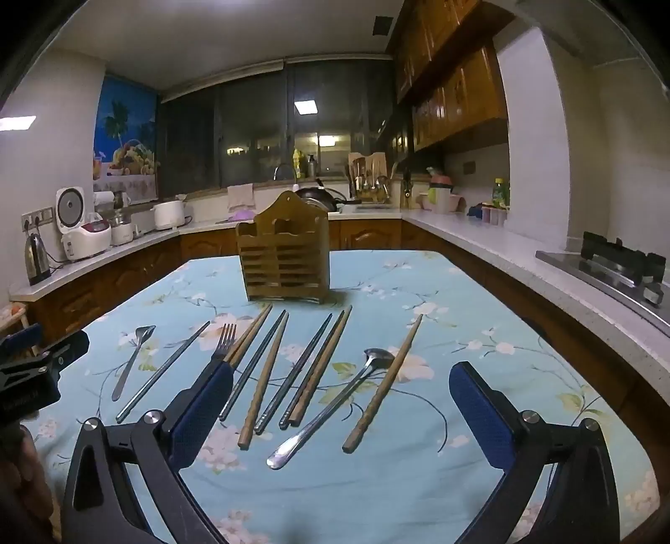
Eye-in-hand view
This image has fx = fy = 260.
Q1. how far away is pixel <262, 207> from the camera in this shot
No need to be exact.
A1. The range from the camera to pixel <262, 207> is 1.89 meters.

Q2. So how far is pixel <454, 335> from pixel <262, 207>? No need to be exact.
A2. As the crow flies, pixel <454, 335> to pixel <262, 207> is 1.89 meters.

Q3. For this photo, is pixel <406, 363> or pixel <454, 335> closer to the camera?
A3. From the camera's viewpoint, the closer of pixel <406, 363> and pixel <454, 335> is pixel <406, 363>.

